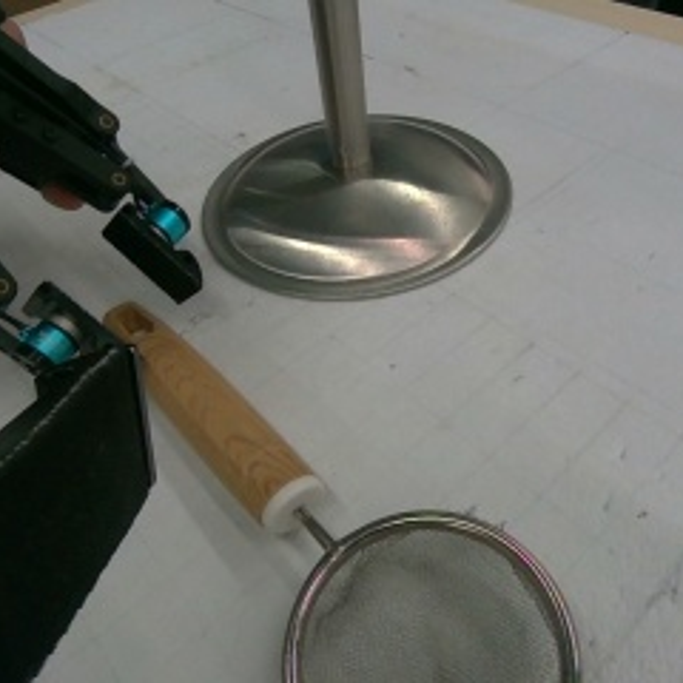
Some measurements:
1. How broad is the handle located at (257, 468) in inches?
0.8
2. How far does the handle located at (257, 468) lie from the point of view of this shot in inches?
7.0
